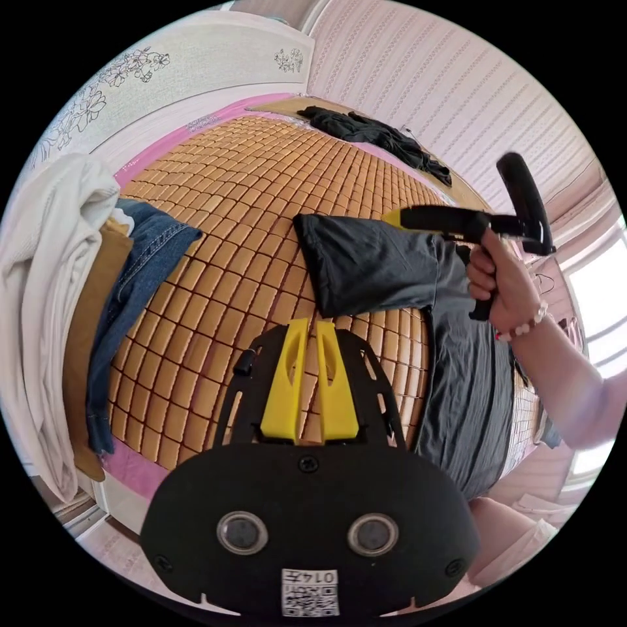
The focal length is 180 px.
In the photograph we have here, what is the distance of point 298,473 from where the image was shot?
4.3cm
